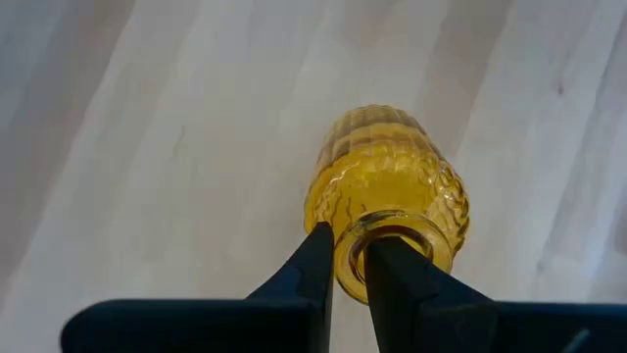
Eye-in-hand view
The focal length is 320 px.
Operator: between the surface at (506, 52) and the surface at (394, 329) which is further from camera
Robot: surface at (506, 52)
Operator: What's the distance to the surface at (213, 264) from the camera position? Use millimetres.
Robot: 243
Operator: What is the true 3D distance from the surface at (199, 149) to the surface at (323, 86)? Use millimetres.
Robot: 109
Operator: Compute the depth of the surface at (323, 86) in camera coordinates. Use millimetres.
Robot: 252
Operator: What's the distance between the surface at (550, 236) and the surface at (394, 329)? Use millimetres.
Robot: 253
